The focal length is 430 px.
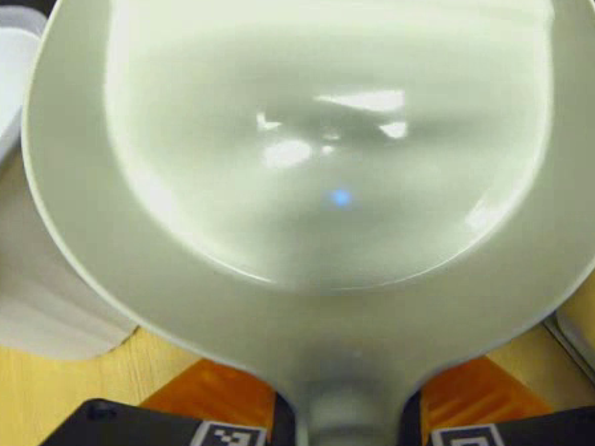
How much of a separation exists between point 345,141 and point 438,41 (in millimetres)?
57

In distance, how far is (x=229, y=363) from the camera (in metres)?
0.109

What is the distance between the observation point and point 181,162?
156mm

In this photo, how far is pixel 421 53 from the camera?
143mm

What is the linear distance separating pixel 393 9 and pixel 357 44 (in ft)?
0.069

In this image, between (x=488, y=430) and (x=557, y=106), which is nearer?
(x=488, y=430)

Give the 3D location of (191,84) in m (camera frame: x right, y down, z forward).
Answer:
(-0.042, -0.059, 0.151)

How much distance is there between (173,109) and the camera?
0.503ft

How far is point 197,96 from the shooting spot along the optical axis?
153 mm

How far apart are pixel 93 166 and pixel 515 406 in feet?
0.504

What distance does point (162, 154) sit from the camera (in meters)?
0.155

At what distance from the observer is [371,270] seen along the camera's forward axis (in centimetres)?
15.3

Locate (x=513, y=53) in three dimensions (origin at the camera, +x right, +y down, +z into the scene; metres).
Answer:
(0.086, -0.074, 0.141)

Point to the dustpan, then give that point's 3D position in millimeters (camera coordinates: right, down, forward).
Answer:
(328, 137), at (11, -36, 154)

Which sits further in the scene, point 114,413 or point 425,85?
point 425,85

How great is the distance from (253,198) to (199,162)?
0.026m

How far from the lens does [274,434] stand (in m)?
0.084
